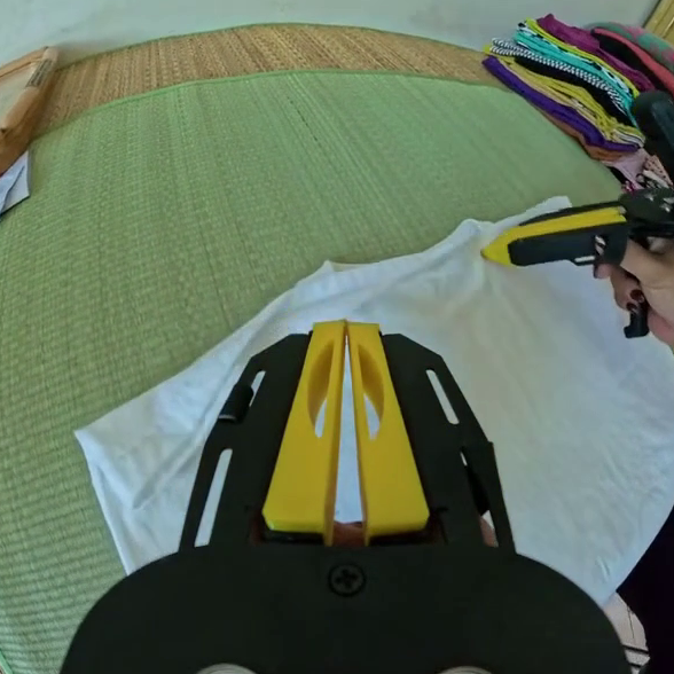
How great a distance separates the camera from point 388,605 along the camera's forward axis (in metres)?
0.044

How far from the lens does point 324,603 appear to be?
0.044m

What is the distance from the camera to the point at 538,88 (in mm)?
657

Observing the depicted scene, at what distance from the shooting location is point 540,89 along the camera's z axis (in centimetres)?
65.4

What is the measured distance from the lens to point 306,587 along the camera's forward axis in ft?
0.152

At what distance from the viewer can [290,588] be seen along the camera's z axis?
0.046 metres
